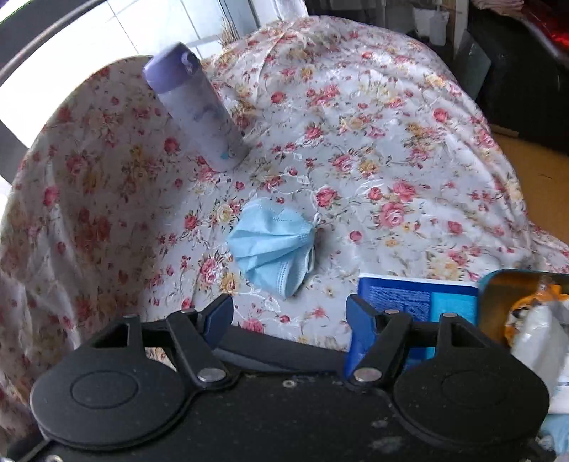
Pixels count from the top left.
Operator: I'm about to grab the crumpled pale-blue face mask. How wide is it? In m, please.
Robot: 0.085
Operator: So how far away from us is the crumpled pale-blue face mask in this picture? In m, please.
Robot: 0.242
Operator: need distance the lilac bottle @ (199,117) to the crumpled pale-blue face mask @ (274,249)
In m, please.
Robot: 0.176
